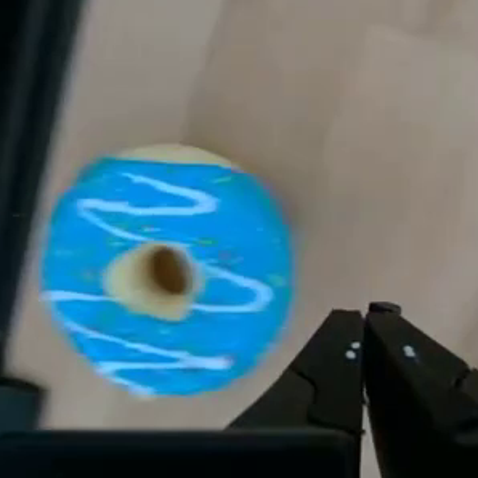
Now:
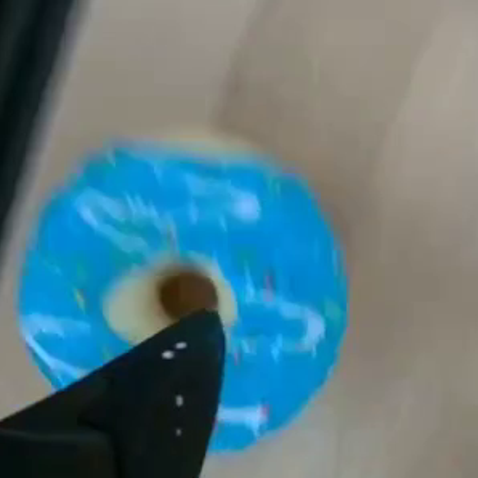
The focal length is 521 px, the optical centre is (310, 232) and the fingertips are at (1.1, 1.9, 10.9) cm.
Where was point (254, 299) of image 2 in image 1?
[215, 275]
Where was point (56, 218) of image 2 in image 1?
[65, 217]
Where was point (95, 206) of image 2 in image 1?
[92, 207]
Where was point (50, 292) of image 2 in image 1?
[65, 272]
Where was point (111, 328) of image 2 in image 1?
[112, 298]
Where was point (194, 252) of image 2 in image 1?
[169, 240]
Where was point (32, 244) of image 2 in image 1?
[50, 236]
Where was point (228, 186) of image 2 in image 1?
[193, 191]
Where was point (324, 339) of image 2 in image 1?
[274, 303]
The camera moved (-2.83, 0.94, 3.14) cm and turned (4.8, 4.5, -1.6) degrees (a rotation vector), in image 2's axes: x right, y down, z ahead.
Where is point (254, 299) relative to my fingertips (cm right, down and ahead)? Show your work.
In image 1: (215, 275)
Lens distortion: small
With the camera's turn undone = (215, 275) rotated by (-4.8, -4.5, 1.6) degrees = (169, 317)
Disparity in x = 169 - 254 = -85 px
Pixels from centre = 169 - 310 = -141 px
Depth = (focal length * move right - pixels from centre * move ahead) / disparity = (521 * (-2.83) - (-141) * 3.14) / (-85) = (-1474.43 - (-442.74)) / (-85) = -1031.69 / (-85) = 12.1 cm
Right of the camera = (x - centre x) * depth / focal length = (254 - 310) * 12.1 / 521 = -1.3 cm
Down from the camera = (y - centre y) * depth / focal length = (299 - 232) * 12.1 / 521 = 1.6 cm
From the fingertips = (right, down, depth) - fingertips = (-1.3, 1.6, 12.1) - (1.1, 1.9, 10.9) = (-2.4, -0.3, 1.2) cm
Between the fingers? maybe
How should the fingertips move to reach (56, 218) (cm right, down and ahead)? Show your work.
In image 1: (65, 217)
Lens distortion: small
With the camera's turn undone = (65, 217) rotated by (-4.8, -4.5, 1.6) degrees = (13, 253)
Disparity in x = 13 - 56 = -43 px
Pixels from centre = 13 - 310 = -297 px
Depth = (focal length * move right - pixels from centre * move ahead) / disparity = (521 * (-2.83) - (-297) * 3.14) / (-43) = (-1474.43 - (-932.58)) / (-43) = -541.85 / (-43) = 12.6 cm
Right of the camera = (x - centre x) * depth / focal length = (56 - 310) * 12.6 / 521 = -6.1 cm
Down from the camera = (y - centre y) * depth / focal length = (218 - 232) * 12.6 / 521 = -0.3 cm
From the fingertips = (right, down, depth) - fingertips = (-6.1, -0.3, 12.6) - (1.1, 1.9, 10.9) = (-7.2, -2.2, 1.7) cm
Between the fingers? no
